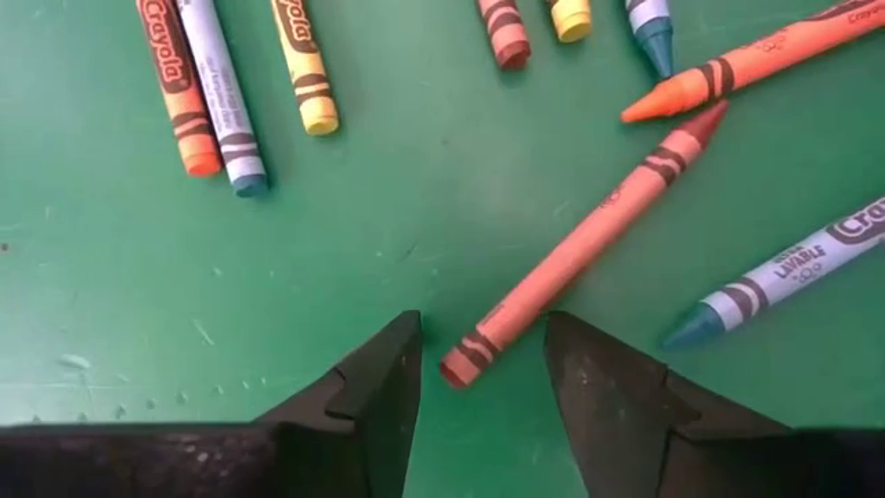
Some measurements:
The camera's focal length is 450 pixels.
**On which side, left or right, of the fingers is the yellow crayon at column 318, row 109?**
left

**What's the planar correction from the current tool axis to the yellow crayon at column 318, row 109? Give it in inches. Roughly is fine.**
left by 2, up by 2

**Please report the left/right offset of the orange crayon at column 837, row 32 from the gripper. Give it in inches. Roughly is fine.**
right by 3

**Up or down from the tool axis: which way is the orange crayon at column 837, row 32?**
up

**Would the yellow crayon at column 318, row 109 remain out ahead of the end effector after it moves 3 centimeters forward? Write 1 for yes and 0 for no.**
0

